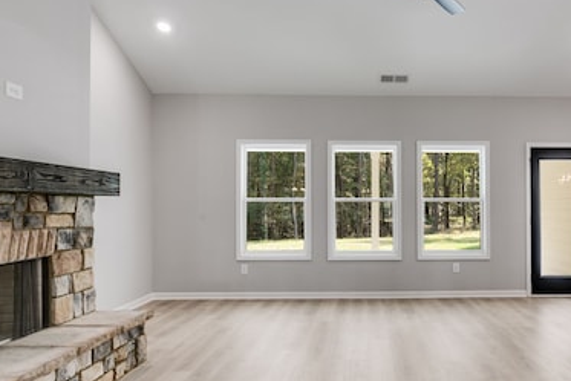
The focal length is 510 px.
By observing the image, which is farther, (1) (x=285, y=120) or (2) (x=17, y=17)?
(1) (x=285, y=120)

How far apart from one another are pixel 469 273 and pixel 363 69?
2.97 meters

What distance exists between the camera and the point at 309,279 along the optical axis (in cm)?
673

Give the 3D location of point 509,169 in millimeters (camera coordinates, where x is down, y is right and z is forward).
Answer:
(-286, 2977, 6452)

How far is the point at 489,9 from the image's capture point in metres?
4.95

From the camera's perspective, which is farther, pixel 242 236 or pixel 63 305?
pixel 242 236

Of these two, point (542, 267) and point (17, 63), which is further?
point (542, 267)

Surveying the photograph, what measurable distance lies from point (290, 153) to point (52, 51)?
3576 mm

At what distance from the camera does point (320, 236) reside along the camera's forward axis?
22.1 ft

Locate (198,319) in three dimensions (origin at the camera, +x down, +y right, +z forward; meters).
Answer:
(1.37, -0.89, 5.71)

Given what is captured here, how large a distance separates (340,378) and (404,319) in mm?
1974

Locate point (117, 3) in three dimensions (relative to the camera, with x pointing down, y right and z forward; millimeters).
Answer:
(-1842, -1616, 5353)

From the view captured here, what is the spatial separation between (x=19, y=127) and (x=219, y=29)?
2.72 m

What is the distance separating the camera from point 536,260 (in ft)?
21.0

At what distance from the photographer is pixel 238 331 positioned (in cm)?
510

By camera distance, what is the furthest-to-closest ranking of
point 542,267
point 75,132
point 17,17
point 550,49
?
1. point 542,267
2. point 550,49
3. point 75,132
4. point 17,17

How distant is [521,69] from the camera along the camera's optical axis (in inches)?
230

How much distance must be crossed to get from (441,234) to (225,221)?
2849 mm

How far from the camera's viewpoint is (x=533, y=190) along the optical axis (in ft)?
21.1

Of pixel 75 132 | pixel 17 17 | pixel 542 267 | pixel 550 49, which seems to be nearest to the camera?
pixel 17 17

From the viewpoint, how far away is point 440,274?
6520 mm

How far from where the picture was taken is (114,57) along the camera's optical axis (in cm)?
589

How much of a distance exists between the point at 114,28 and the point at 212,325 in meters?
3.26
